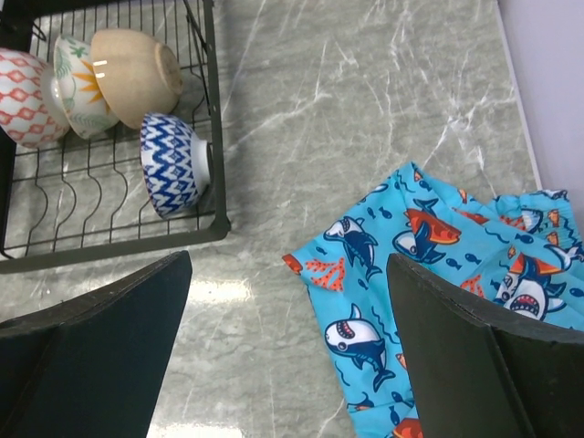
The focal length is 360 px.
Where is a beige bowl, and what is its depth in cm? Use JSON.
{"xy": [137, 68], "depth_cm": 38.9}
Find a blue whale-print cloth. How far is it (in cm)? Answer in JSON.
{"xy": [509, 250], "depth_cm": 34.6}
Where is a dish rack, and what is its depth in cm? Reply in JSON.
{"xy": [76, 205], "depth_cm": 45.2}
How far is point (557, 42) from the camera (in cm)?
42.2
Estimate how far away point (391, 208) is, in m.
0.418
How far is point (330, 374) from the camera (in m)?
0.375
